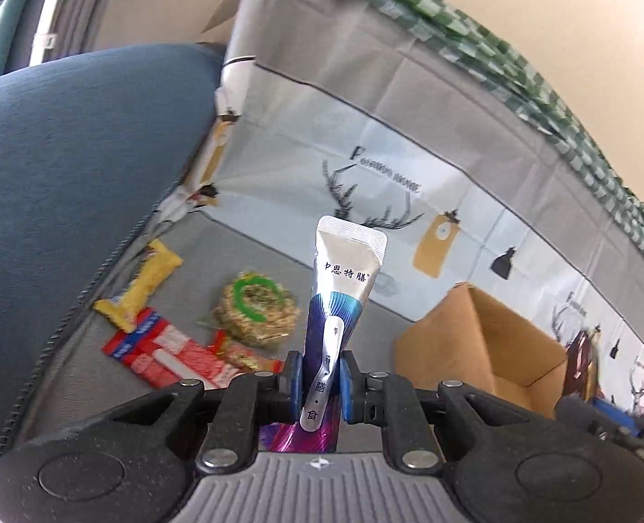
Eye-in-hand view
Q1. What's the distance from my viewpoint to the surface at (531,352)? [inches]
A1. Estimated at 16.6 inches.

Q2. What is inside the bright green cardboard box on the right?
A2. The cardboard box on the right is brown, not green, and no contents can be seen in it.

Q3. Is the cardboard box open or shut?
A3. The cardboard box is open, with its inside visible.

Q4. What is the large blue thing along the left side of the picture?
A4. It is a blue fabric-covered surface with a seam along its edge, like part of a sofa or chair.

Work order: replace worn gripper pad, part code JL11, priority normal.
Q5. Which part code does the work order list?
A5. JL11

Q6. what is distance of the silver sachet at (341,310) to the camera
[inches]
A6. That's 5.4 inches.

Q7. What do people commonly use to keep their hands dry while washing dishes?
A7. Rubber gloves

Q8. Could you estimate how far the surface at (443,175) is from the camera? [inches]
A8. The surface at (443,175) sits about 21.9 inches away.

